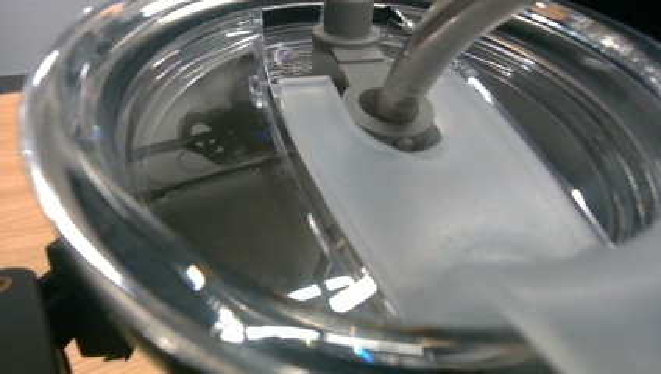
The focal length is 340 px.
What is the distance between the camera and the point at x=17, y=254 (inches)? Maybe 9.0 in.
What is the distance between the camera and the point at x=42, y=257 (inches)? Maybe 9.0 in.
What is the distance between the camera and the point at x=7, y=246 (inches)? Maybe 9.1 in.
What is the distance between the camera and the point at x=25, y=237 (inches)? Maybe 9.4 in.
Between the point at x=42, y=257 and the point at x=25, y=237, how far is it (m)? Roughly 0.026 m in a straight line.
